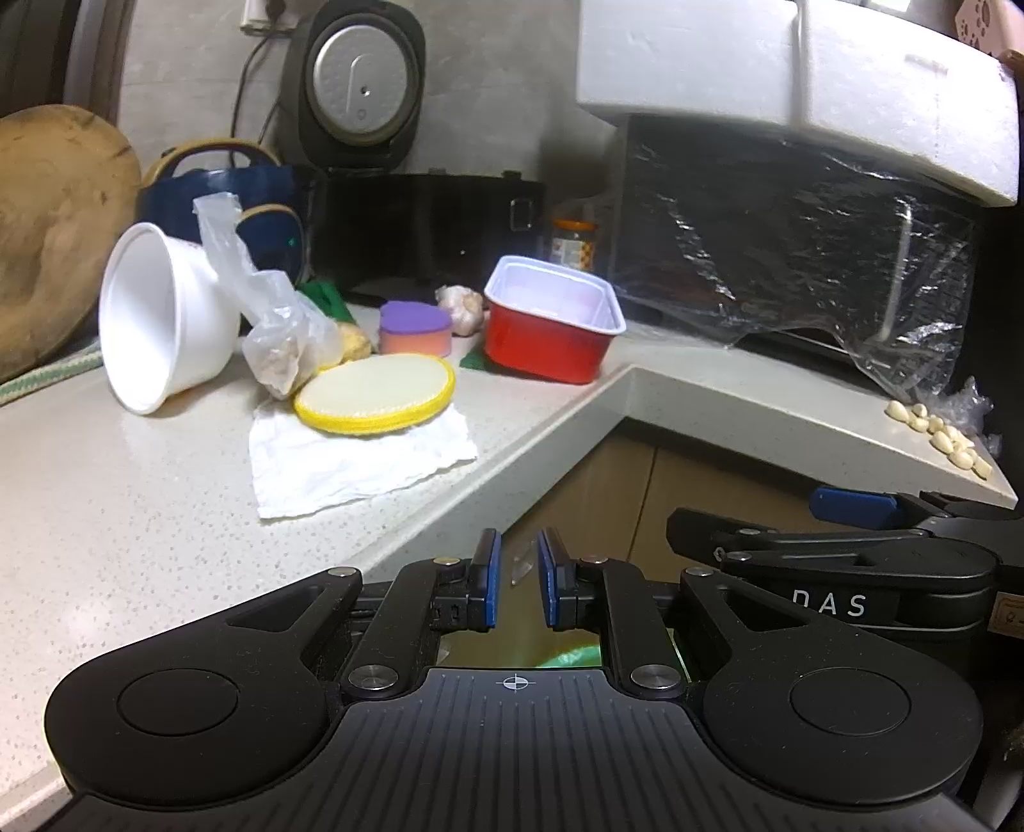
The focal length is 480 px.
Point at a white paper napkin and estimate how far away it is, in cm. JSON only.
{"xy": [358, 460], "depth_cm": 27.0}
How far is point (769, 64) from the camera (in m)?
0.363
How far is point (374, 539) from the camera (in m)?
0.217
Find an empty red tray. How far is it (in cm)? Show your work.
Location: (550, 332)
Edges: (491, 304), (613, 338)
Span in the image = √((613 - 491)² + (338 - 304)²) = 127 px
Physical span ≈ 10.2 cm
Distance from the camera = focal length × physical span / span in the image = 480 × 10.2 / 127 = 38.6 cm
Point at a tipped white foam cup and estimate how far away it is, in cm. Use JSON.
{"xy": [160, 320], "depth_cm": 32.8}
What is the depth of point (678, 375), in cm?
44.1
